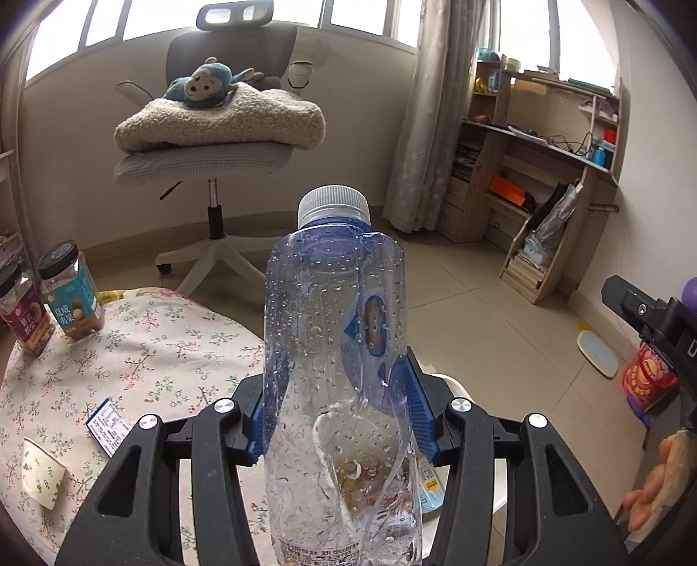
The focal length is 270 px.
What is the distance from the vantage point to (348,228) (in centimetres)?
10.4

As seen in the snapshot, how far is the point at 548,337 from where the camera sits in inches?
33.20

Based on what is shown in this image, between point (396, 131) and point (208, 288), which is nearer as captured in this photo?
point (208, 288)

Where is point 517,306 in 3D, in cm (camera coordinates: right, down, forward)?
(76.6, 7.9, 100.4)

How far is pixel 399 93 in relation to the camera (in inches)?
46.07

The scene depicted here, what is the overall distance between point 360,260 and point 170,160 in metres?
0.600

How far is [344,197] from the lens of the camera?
114mm

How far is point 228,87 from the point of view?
485mm

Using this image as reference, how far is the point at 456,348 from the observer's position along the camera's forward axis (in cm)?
78.2

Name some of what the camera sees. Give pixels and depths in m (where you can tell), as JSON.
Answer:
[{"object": "paper cup", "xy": [41, 473]}, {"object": "floral-cloth table", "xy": [165, 347], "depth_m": 0.334}, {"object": "empty clear plastic bottle", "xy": [335, 347]}, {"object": "small blue card", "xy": [109, 427]}]

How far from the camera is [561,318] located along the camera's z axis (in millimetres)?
950

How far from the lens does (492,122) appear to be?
122.0 centimetres

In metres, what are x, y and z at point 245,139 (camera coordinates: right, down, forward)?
(-0.221, -0.334, 0.509)

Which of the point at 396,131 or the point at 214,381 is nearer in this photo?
the point at 214,381

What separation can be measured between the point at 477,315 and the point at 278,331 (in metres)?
0.997

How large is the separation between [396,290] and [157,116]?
675 mm

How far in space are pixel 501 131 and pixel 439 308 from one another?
910 mm

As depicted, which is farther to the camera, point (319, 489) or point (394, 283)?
point (394, 283)
